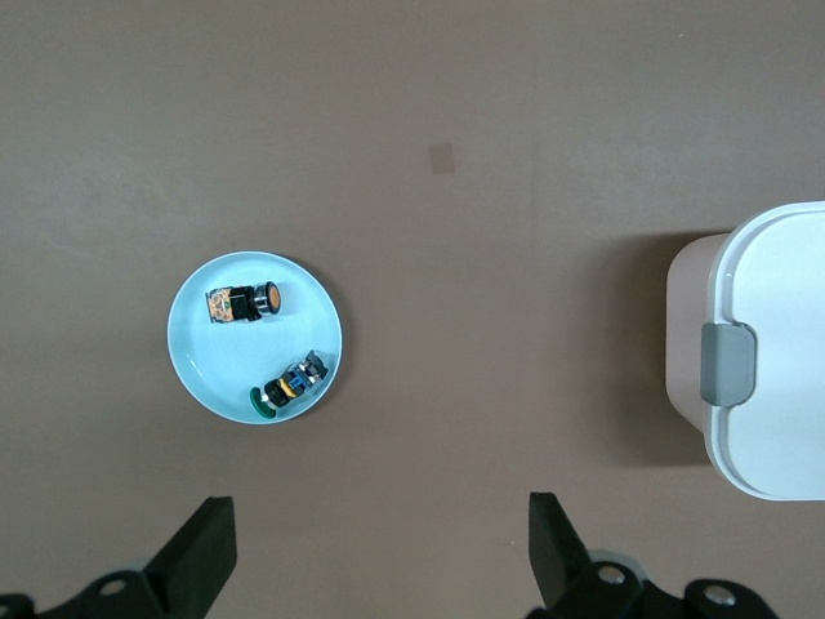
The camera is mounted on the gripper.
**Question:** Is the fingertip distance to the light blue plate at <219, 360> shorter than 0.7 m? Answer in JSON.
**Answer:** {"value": true}

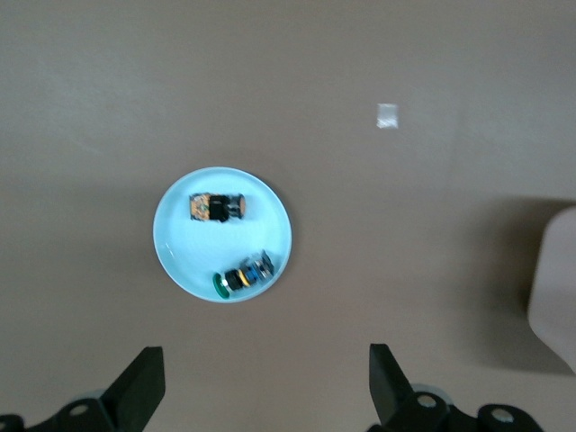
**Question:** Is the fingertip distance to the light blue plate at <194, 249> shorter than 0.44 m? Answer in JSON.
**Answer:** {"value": true}

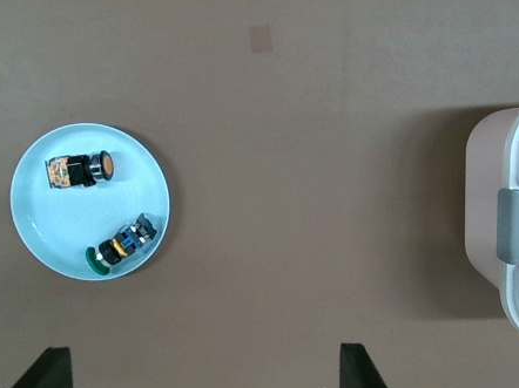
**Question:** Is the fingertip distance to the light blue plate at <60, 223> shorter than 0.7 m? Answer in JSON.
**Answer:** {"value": true}

